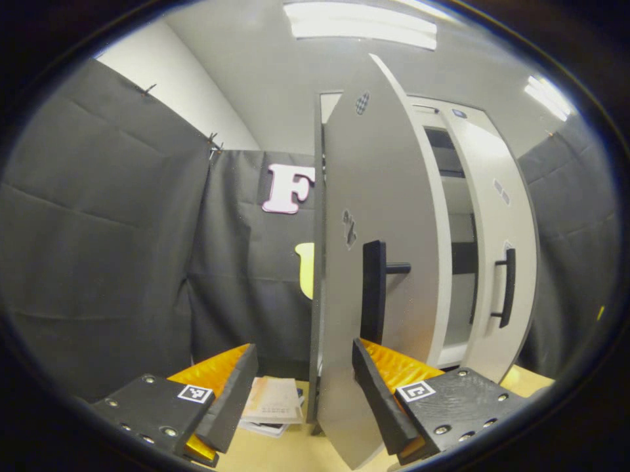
**Is pixel (x=232, y=89) nearer to the point the photo was taken from than pixel (x=182, y=168)? Reply YES or NO.**
NO

**So how far away from us is pixel (x=203, y=96) in this picture?**
45.5 inches

**Report the depth value at pixel (x=205, y=90).**
46.1 inches

**Which of the two, pixel (x=128, y=259) or pixel (x=220, y=269), is further from the camera?**
pixel (x=220, y=269)

**Give the depth of pixel (x=172, y=147) relative to the camera.**
25.4 inches

**Q: distance between pixel (x=128, y=259) and pixel (x=203, y=96)?**
62.1 inches

